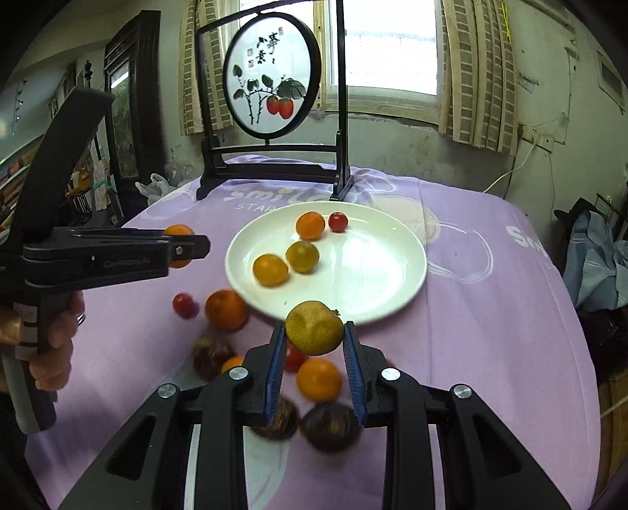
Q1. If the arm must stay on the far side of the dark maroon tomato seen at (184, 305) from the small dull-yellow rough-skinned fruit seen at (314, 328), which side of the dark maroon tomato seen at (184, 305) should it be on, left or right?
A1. Left.

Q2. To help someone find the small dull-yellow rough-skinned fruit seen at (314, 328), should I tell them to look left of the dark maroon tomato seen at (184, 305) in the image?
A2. No.

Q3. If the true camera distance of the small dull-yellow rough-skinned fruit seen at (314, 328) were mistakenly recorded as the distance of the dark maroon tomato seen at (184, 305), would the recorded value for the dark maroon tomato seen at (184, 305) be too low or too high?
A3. Too low.

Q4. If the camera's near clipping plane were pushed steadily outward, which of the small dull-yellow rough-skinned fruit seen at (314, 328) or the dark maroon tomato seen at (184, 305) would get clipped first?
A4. The small dull-yellow rough-skinned fruit.

